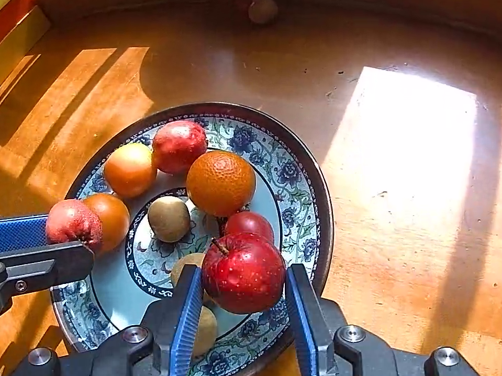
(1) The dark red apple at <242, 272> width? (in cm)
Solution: 3.0cm or so.
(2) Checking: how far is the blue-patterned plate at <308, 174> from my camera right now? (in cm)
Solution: Roughly 16.5cm from the viewpoint.
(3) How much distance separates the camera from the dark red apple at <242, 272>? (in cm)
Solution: Looks like 10.8cm.
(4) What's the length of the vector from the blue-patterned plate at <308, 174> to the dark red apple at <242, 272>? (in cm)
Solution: They're about 7.5cm apart.
